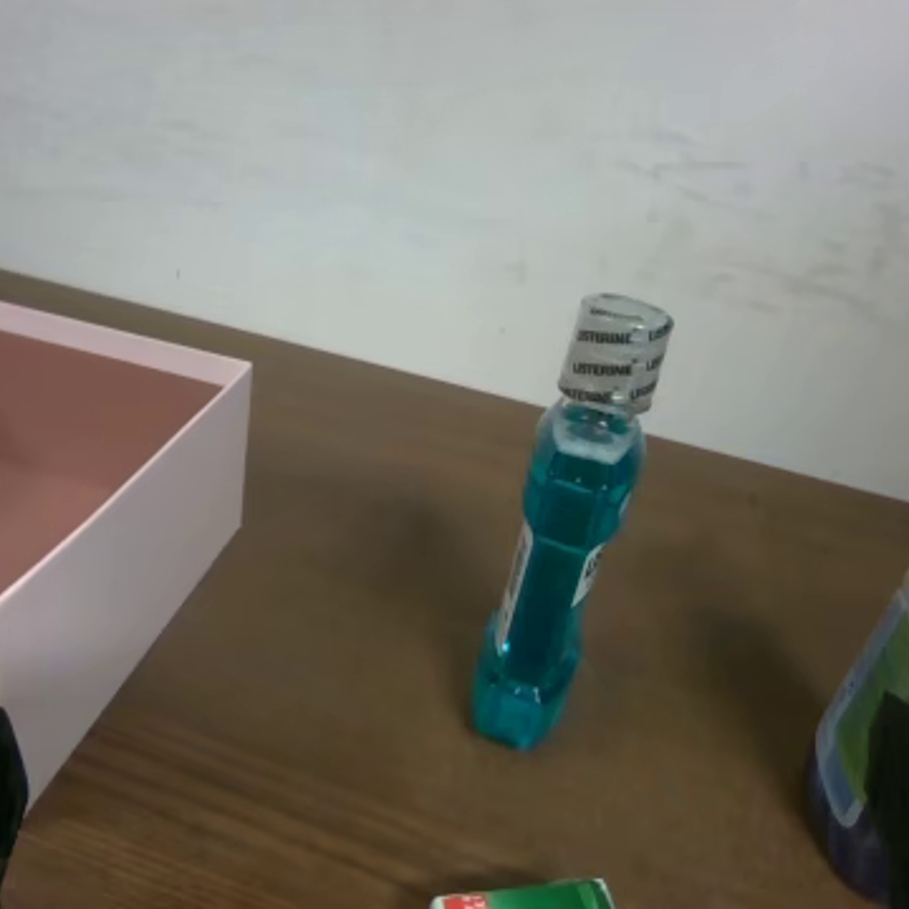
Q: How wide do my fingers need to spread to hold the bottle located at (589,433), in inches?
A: 1.2 in.
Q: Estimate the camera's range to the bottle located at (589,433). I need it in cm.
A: 27.1 cm.
